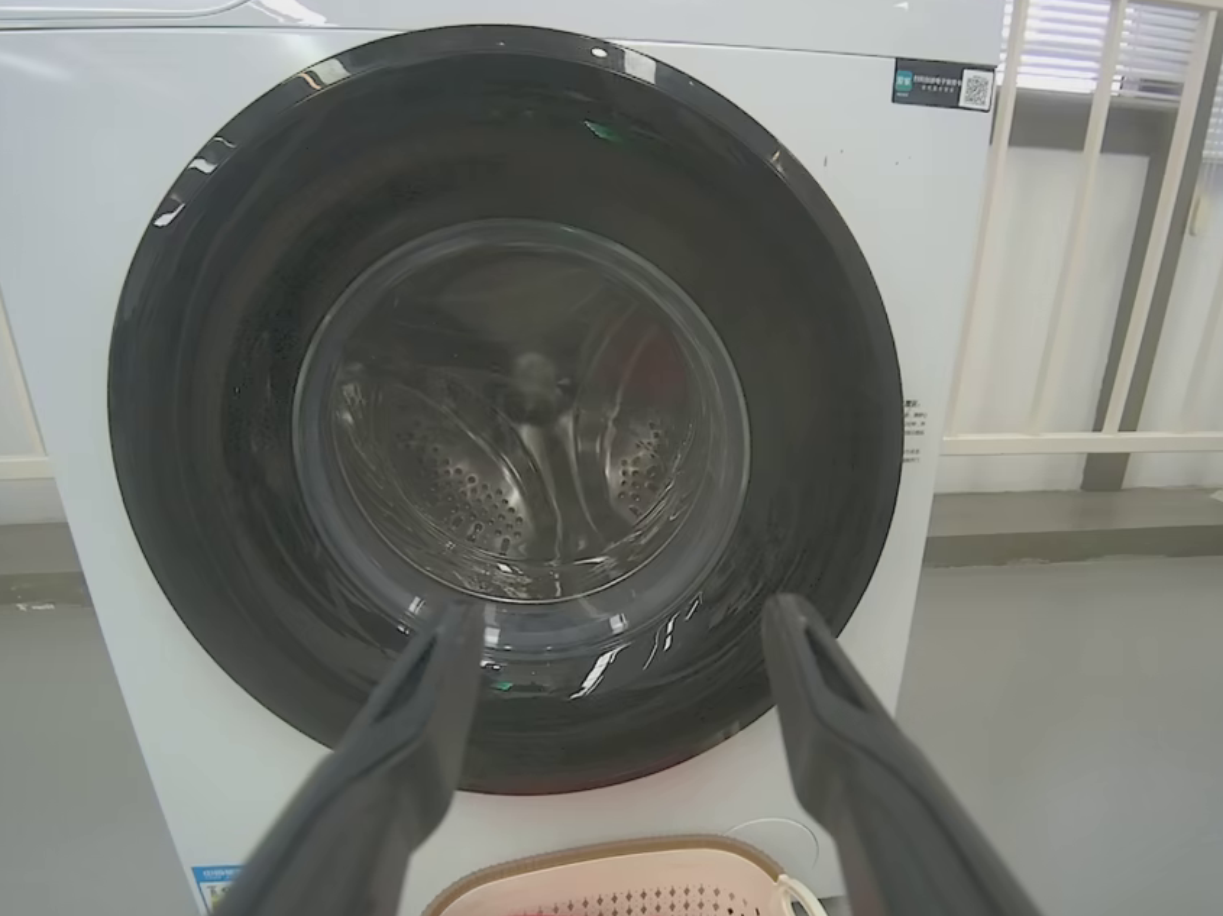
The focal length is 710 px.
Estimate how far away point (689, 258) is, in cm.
44.8
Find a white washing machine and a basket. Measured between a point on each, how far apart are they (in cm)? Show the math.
White washing machine: pixel (481, 266), depth ~ 44.6 cm
Basket: pixel (699, 881), depth ~ 59.9 cm
Gap in the image plane ~ 48.9 cm
Depth gap = 59.9 - 44.6 = 15.3 cm
Total distance = sqrt(gap in the image plane**2 + depth gap**2) = sqrt(48.9**2 + 15.3**2) = 51.2 cm
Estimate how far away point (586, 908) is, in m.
0.587
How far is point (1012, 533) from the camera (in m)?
1.415
